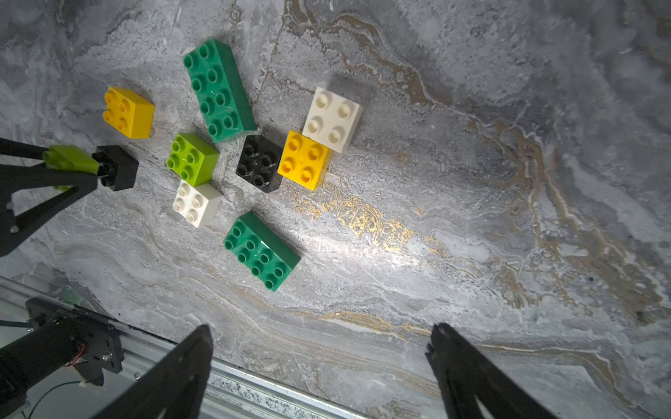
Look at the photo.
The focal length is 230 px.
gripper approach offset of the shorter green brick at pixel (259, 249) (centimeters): 10.3
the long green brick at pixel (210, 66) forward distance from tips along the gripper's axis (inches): 5.4
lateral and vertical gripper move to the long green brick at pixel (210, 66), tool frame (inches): left: 3.5, up: 3.8
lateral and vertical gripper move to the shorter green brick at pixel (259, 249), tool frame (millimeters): left: 58, down: 35
